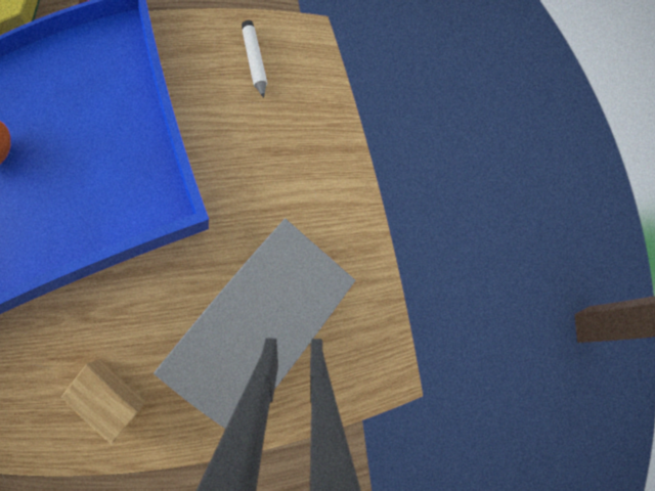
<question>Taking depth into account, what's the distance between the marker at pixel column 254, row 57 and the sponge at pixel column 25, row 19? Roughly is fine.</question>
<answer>I get 27 cm.</answer>
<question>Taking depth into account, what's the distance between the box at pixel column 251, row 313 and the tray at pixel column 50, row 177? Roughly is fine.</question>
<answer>I get 20 cm.</answer>
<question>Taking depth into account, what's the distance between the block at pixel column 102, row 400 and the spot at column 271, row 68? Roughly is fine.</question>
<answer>I get 32 cm.</answer>
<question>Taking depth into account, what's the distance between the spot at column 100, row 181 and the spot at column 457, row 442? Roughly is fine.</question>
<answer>I get 152 cm.</answer>
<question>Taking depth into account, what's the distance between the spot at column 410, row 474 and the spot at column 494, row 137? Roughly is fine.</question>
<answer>I get 177 cm.</answer>
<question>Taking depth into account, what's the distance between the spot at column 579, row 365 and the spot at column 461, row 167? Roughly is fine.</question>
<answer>I get 150 cm.</answer>
